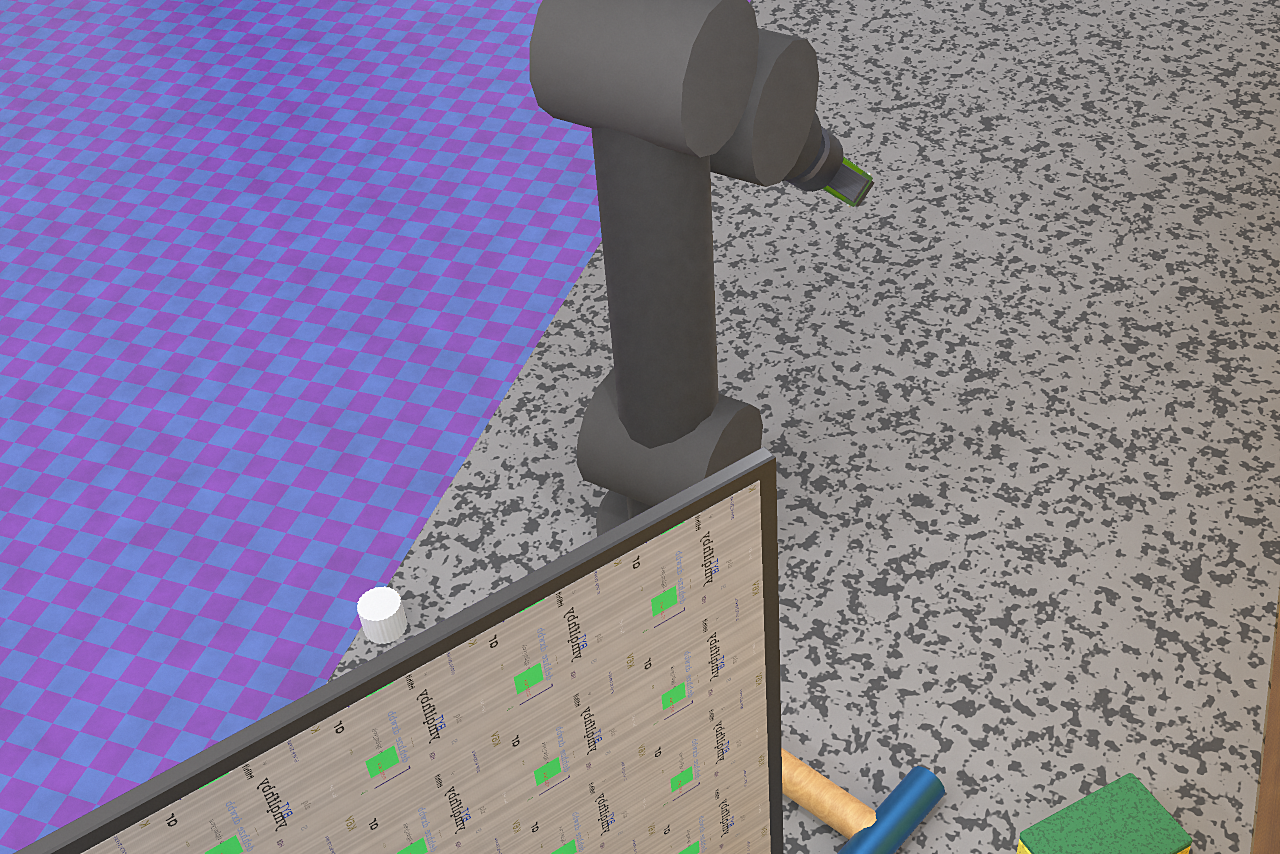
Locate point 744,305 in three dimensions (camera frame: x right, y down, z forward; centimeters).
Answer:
(9.7, -11.2, 143.5)

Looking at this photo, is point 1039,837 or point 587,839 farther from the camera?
point 1039,837

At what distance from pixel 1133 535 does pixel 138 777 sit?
128.3 cm

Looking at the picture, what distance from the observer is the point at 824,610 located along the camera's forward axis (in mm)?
1171

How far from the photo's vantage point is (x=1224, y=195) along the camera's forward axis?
1501 mm

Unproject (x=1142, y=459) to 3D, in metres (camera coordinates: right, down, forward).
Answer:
(0.407, 0.026, 1.258)

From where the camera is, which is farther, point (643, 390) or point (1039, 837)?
point (643, 390)

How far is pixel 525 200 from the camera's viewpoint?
2742 mm

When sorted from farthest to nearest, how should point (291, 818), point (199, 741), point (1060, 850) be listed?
point (199, 741)
point (1060, 850)
point (291, 818)

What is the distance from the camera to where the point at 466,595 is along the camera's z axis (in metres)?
1.207

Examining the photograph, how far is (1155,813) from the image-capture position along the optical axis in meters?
0.988

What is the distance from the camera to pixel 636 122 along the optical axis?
0.910 meters

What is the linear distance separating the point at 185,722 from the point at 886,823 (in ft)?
4.019

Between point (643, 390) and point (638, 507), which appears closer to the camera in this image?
point (643, 390)

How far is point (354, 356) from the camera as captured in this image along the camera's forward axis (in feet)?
8.106

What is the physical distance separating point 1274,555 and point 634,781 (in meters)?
0.667

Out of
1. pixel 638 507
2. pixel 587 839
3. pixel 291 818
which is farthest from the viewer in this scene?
pixel 638 507

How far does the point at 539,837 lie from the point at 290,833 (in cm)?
14.0

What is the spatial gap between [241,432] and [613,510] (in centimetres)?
129.1

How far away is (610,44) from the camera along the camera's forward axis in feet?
2.929

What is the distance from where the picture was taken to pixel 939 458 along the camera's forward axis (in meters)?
1.276

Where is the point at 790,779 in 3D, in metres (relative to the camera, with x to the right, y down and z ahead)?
(0.101, 0.236, 1.040)

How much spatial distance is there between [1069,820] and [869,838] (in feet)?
0.417
